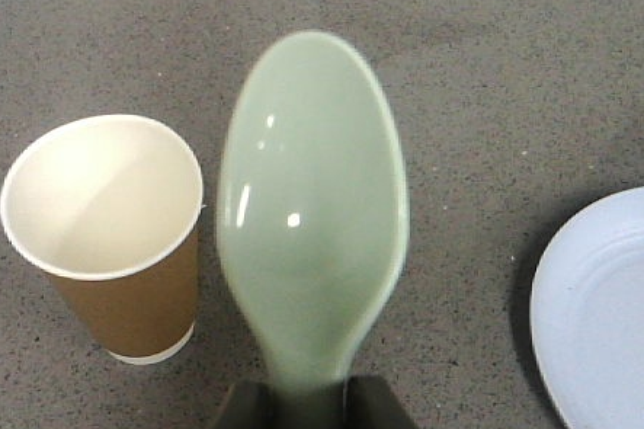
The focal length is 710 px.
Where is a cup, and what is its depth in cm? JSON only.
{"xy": [102, 198], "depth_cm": 36.8}
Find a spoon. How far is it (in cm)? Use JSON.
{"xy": [311, 199], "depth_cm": 12.6}
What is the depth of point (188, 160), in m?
0.330
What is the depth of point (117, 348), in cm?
38.4
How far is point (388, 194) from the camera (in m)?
0.121
